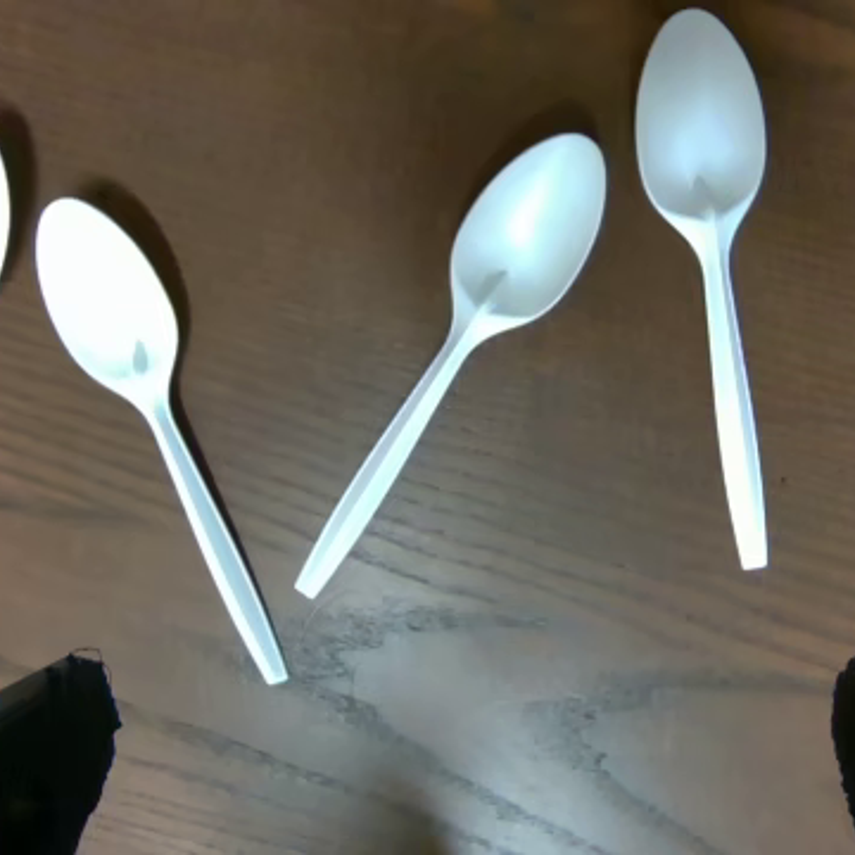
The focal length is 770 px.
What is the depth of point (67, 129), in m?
0.242
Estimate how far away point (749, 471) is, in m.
0.244
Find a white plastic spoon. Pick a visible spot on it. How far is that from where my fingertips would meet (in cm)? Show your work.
Where the fingertips would meet: at (455, 701), depth ≈ 9.5 cm
White plastic spoon: at (530, 226), depth ≈ 22.9 cm
Forward = object depth - fingertip depth = 22.9 - 9.5 = 13.4 cm
Right of the fingertips ≈ 2.1 cm
Down from the fingertips ≈ -9.4 cm
Straight-line distance = √(forward² + right² + down²) = √(13.4² + 2.1² + (-9.4)²) = 16.5 cm
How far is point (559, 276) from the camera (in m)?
0.232
